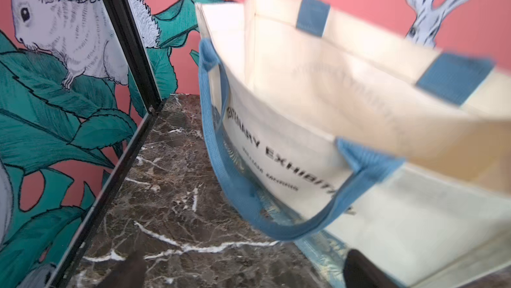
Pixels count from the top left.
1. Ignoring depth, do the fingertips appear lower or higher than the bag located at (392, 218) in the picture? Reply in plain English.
The fingertips are lower in the picture.
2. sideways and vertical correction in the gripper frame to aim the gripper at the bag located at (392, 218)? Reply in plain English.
In gripper coordinates, pointing the fingers straight at the bag located at (392, 218) calls for a shift of 11.6 centimetres to the right and 4.2 centimetres down.
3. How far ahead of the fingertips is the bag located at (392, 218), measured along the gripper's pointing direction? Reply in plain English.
The gripper's remaining advance to be level with the bag located at (392, 218) is 6.3 centimetres.
